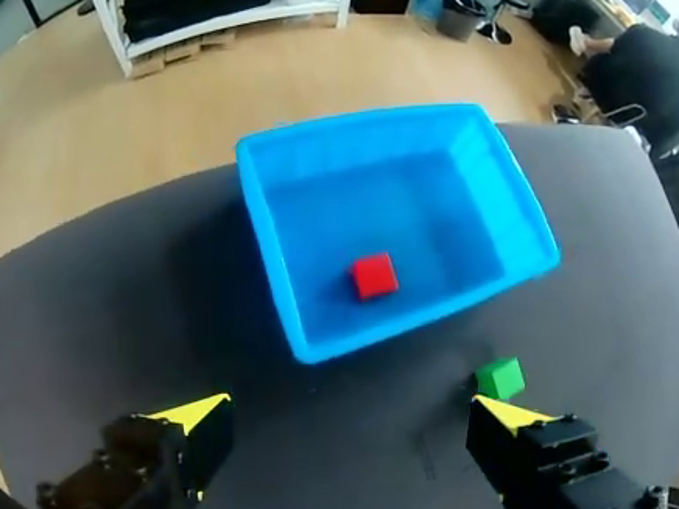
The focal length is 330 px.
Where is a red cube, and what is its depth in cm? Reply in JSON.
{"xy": [376, 276], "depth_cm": 24.6}
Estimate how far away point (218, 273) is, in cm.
26.5
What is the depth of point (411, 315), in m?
0.204
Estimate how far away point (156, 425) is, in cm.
7.1
